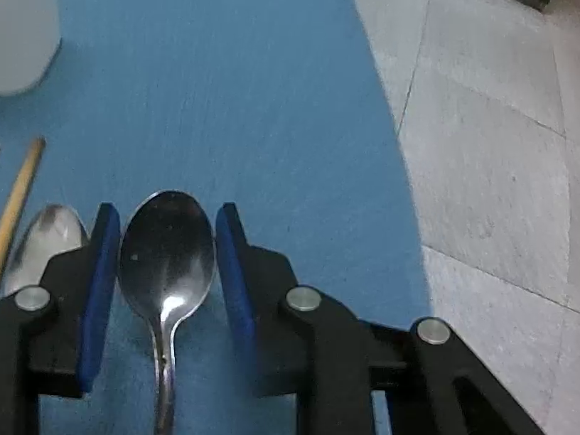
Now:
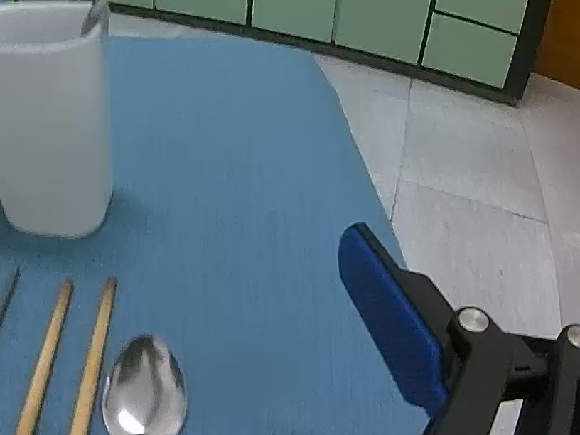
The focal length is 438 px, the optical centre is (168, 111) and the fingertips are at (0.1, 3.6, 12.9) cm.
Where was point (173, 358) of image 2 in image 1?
[83, 230]
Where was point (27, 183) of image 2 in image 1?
out of view
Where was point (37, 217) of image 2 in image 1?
out of view
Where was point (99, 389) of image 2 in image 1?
[6, 263]
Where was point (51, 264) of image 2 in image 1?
out of view
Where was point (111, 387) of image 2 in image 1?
[16, 261]
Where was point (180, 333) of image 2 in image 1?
[104, 194]
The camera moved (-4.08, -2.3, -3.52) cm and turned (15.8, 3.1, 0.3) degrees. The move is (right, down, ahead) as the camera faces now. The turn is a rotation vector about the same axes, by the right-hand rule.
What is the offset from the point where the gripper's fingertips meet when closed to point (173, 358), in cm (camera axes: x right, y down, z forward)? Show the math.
In image 1: (83, 230)
Lens distortion: large, but it mostly cancels out here
Corrected for the turn = (83, 230) rotated by (-15.8, -3.1, -0.3) degrees = (47, 378)
Parallax in x = 47 - 173 = -126 px
Pixels from centre = 47 - 168 = -121 px
Depth = (focal length * move right - pixels from centre * move ahead) / parallax = (438 * (-4.08) - (-121) * (-3.52)) / (-126) = (-1787.04 - 425.92) / (-126) = -2212.96 / (-126) = 17.6 cm
Right of the camera ≈ 0.2 cm
Down from the camera ≈ 11.2 cm
Offset = (right, down, depth) - fingertips = (0.2, 11.2, 17.6) - (0.1, 3.6, 12.9) = (0.1, 7.6, 4.7) cm
Between the fingers? no
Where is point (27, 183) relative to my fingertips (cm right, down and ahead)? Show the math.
In image 1: out of view, so can't triangulate
Estimated depth ≈ 22.9 cm
Right of the camera ≈ -7.7 cm
Down from the camera ≈ 3.9 cm
Offset = (right, down, depth) - fingertips = (-7.7, 3.9, 22.9) - (0.1, 3.6, 12.9) = (-7.8, 0.3, 10.0) cm
Between the fingers? no
